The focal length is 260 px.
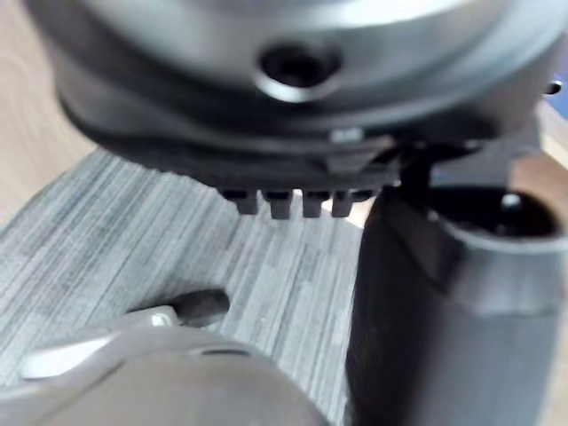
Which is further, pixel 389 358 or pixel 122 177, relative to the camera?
pixel 122 177

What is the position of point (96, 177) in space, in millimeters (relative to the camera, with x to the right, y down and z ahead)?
(-391, -105, 516)

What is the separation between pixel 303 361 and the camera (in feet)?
1.92

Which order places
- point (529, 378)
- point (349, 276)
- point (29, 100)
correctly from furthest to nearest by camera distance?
point (349, 276), point (29, 100), point (529, 378)

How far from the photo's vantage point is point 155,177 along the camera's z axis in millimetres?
562

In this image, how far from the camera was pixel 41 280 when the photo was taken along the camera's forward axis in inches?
17.43

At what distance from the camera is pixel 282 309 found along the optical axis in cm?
59.8

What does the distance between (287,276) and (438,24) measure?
602 millimetres

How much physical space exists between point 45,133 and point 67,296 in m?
0.27

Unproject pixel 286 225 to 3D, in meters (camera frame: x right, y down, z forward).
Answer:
(-0.024, -0.012, 0.660)

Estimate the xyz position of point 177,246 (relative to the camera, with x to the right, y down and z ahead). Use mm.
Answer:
(-243, 31, 543)

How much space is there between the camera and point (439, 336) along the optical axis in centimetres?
4.1

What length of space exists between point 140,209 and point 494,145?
23.59 inches

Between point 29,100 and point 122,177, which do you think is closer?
point 29,100

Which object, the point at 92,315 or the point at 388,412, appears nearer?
the point at 388,412

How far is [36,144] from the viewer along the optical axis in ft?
1.25

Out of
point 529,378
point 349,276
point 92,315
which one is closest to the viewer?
point 529,378

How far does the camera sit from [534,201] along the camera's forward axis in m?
0.05

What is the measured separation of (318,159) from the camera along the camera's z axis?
0.05 metres

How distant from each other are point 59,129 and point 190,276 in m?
0.32

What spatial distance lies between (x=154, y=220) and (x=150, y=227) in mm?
17

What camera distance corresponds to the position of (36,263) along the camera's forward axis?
1.462ft

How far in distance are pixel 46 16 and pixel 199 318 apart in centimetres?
53.4
